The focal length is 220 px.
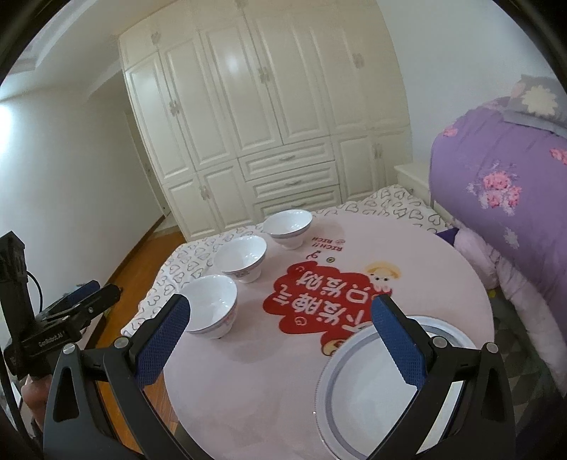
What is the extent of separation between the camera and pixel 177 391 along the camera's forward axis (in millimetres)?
245

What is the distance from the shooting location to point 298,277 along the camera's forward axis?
16.18 inches

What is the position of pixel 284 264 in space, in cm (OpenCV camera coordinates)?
(0.9, 6.6, 45.5)

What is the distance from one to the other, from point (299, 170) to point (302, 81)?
744 millimetres

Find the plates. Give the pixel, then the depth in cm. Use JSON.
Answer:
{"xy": [372, 389], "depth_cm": 19.5}

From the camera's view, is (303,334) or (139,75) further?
(139,75)

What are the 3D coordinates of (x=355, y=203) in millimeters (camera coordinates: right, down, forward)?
(516, -200, 1426)

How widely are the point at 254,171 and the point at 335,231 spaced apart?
1404mm

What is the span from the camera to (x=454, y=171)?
41.8 centimetres

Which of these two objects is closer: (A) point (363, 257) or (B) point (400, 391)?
(B) point (400, 391)

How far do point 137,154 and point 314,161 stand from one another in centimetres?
271.3

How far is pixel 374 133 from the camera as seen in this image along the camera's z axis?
157.1 centimetres

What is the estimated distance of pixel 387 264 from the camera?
0.371 metres

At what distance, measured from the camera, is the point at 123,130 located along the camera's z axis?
237.4cm

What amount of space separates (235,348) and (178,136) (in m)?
1.828

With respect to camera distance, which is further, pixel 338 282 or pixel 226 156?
pixel 226 156

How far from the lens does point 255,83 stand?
1.398m

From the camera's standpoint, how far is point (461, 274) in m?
0.284
